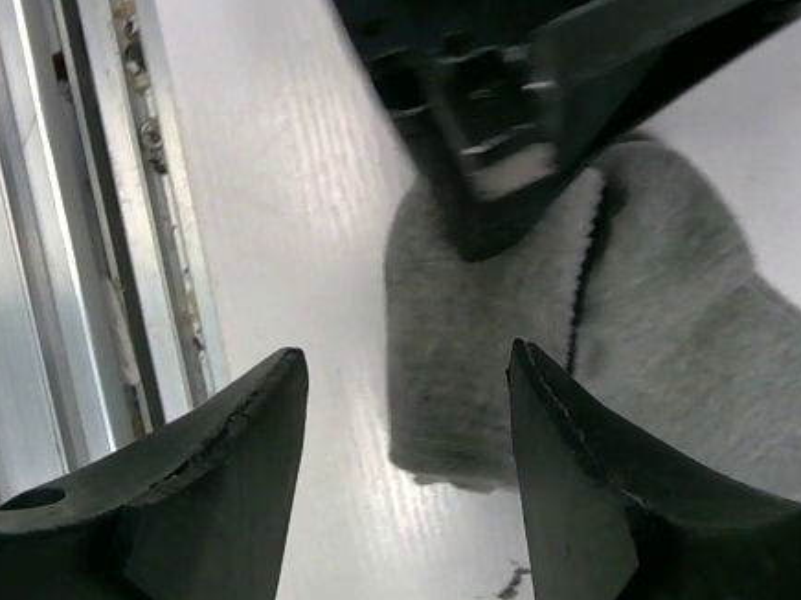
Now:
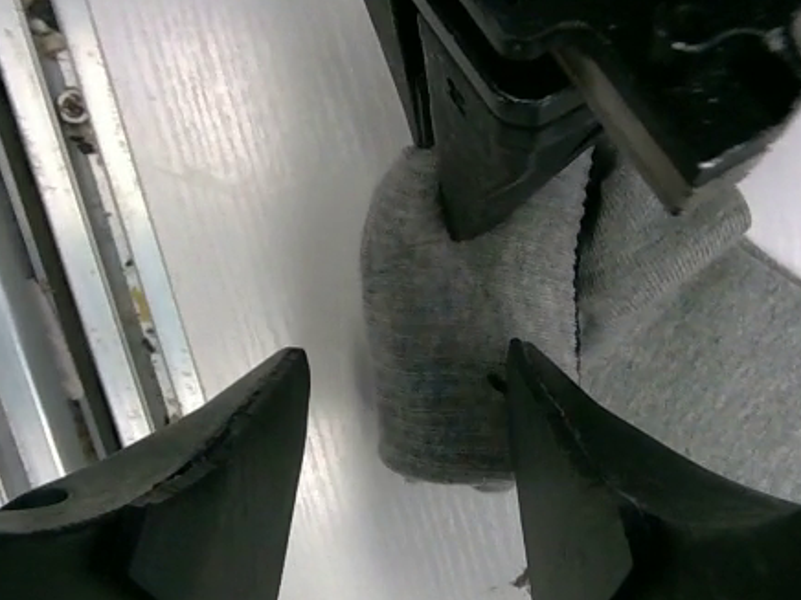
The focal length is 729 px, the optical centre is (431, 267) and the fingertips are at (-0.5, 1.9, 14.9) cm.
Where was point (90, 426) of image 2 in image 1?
[144, 411]
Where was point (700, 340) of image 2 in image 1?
[712, 377]
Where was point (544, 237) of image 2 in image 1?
[545, 261]
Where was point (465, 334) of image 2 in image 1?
[463, 341]
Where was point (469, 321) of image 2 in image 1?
[468, 329]
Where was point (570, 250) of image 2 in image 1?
[571, 275]
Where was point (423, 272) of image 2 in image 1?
[429, 284]
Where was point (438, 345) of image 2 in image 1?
[435, 349]
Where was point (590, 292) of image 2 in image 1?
[596, 320]
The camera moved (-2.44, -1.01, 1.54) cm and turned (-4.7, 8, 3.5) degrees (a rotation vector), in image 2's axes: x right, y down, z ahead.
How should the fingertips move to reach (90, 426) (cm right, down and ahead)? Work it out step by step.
Match in image 1: (144, 411)
Lens distortion: small
Corrected for the turn = (144, 411) rotated by (4.7, -8, -3.5) degrees = (32, 378)
Parallax in x = 32 − 90 = -58 px
Pixels from centre = 32 − 431 = -399 px
Depth = (focal length × move right − pixels from centre × move ahead) / parallax = (729 × (-2.44) − (-399) × 1.54) / (-58) = (-1778.76 − (-614.46)) / (-58) = -1164.3 / (-58) = 20.1 cm
Right of the camera = (x − centre x) × depth / focal length = (90 − 431) × 20.1 / 729 = -9.4 cm
Down from the camera = (y − centre y) × depth / focal length = (426 − 267) × 20.1 / 729 = 4.4 cm
From the fingertips = (right, down, depth) − fingertips = (-9.4, 4.4, 20.1) − (-0.5, 1.9, 14.9) = (-8.9, 2.5, 5.2) cm
Would closing now pinch that exact spot? no
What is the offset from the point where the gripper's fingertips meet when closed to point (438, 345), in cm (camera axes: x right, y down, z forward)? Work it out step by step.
Match in image 1: (435, 349)
Lens distortion: small
Corrected for the turn = (435, 349) rotated by (4.7, -8, -3.5) degrees = (336, 292)
Parallax in x = 336 − 438 = -102 px
Pixels from centre = 336 − 431 = -95 px
Depth = (focal length × move right − pixels from centre × move ahead) / parallax = (729 × (-2.44) − (-95) × 1.54) / (-102) = (-1778.76 − (-146.3)) / (-102) = -1632.46 / (-102) = 16.0 cm
Right of the camera = (x − centre x) × depth / focal length = (438 − 431) × 16.0 / 729 = 0.2 cm
Down from the camera = (y − centre y) × depth / focal length = (345 − 267) × 16.0 / 729 = 1.7 cm
From the fingertips = (right, down, depth) − fingertips = (0.2, 1.7, 16.0) − (-0.5, 1.9, 14.9) = (0.7, -0.2, 1.1) cm
Would closing now pinch that exact spot? maybe
